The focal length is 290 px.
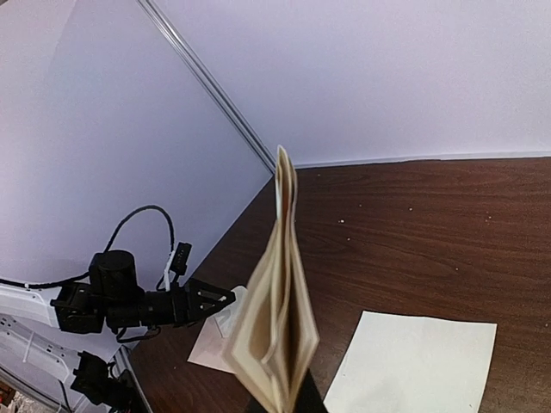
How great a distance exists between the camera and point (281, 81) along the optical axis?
66.2 cm

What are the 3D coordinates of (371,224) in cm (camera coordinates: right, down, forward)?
(16.4, 3.7, 50.5)

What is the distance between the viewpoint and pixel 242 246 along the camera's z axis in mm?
700

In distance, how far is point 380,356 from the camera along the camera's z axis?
12.51 inches

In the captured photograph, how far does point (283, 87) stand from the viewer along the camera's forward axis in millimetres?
673

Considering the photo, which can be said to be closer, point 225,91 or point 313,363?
point 313,363

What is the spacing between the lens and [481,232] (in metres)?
0.35

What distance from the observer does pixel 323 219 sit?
1.956 feet

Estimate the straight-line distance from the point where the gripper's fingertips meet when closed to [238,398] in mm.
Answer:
381

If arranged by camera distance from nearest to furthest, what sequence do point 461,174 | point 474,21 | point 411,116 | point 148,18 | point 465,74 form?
1. point 474,21
2. point 465,74
3. point 461,174
4. point 411,116
5. point 148,18

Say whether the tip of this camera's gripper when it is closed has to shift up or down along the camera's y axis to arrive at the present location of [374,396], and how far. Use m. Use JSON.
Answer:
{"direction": "down", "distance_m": 0.172}

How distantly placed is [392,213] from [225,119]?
0.59 meters

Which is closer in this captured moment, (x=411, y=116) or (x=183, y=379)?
(x=183, y=379)

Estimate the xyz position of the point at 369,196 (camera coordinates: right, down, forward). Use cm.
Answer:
(17.9, -1.6, 56.4)

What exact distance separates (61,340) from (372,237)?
2.607 ft

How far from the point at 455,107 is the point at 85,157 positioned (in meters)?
0.81

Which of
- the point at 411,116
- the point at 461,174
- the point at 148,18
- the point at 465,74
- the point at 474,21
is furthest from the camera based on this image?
the point at 148,18

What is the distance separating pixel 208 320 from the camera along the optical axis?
0.56 m

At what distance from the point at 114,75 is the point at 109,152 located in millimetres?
211

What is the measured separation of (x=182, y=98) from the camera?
766 mm

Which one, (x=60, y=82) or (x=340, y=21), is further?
(x=60, y=82)

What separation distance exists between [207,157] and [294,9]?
1.574 feet

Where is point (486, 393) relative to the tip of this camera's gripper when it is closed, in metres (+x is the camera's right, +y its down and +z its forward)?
(0.215, 0.143, 0.114)

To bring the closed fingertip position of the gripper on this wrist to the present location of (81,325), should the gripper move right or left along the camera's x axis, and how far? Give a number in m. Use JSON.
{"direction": "left", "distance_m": 0.300}

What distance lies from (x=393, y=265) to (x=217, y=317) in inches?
14.00

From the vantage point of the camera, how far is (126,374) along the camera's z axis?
548 mm

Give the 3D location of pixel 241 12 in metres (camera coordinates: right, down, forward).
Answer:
(-0.087, -0.436, 0.561)
